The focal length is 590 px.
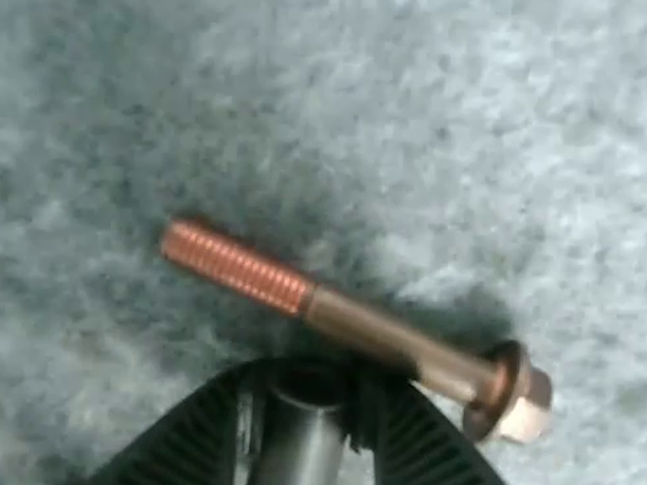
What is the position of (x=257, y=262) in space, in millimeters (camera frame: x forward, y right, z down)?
(106, -12, 4)

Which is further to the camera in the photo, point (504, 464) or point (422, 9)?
point (504, 464)

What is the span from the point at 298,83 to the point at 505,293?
53 mm

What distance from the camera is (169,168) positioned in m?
0.105

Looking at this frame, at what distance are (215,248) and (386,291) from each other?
3.2 centimetres

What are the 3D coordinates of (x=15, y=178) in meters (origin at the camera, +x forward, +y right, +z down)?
(0.107, -0.054, -0.011)

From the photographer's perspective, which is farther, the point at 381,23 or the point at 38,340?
the point at 38,340

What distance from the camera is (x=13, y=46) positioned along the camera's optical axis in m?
0.100

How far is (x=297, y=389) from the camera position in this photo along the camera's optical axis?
0.346ft

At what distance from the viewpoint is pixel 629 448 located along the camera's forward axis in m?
0.118

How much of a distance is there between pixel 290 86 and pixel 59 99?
0.039 meters

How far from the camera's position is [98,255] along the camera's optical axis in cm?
11.1

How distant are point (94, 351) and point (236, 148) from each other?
0.050 m

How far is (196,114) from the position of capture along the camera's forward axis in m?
0.102

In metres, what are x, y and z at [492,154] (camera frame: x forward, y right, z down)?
(0.101, 0.029, -0.015)

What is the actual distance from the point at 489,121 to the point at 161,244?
61 millimetres

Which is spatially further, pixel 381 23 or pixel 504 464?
pixel 504 464

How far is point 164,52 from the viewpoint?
0.099m

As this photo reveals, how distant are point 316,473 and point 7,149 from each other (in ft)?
0.260

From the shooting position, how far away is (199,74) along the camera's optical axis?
10.0 cm

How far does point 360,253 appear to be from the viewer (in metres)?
0.108
